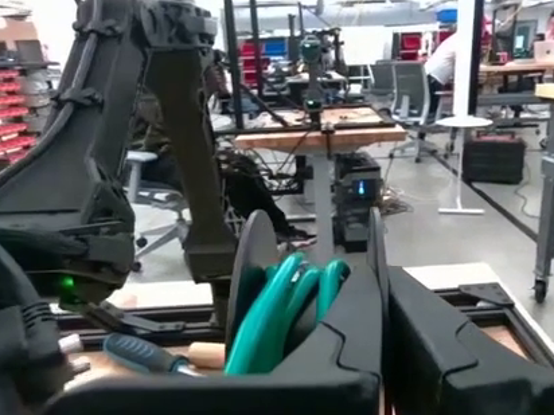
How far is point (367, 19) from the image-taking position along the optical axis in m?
5.237

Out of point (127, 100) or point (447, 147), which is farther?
point (447, 147)

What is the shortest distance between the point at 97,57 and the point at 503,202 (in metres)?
3.589

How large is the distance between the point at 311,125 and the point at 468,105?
164.5cm

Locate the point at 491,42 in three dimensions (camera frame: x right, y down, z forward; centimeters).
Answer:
(263.0, -203.8, 505.8)

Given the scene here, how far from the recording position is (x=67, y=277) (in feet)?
0.783

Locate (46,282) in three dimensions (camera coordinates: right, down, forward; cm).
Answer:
(-11.5, 3.8, 23.5)

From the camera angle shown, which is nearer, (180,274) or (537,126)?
(180,274)

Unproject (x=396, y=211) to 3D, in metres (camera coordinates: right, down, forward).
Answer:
(0.943, 0.031, 3.354)

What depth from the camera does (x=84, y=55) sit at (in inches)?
12.59

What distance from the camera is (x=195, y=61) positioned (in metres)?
0.415

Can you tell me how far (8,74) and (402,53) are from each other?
4.272m

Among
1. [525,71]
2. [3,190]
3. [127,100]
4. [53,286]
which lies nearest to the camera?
[53,286]

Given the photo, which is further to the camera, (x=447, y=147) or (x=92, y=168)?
(x=447, y=147)

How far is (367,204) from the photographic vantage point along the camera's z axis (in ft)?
8.866

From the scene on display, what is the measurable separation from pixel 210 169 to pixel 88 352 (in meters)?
0.318

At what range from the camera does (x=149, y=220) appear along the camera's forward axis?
10.744 feet

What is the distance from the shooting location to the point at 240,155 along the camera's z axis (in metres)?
2.220

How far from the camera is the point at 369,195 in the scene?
268.2cm

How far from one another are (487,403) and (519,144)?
13.588 ft

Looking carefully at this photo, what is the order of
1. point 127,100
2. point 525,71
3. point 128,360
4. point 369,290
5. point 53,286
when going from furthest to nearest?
point 525,71, point 128,360, point 127,100, point 53,286, point 369,290

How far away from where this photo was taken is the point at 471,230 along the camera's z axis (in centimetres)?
286.4

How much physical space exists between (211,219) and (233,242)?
0.037 metres
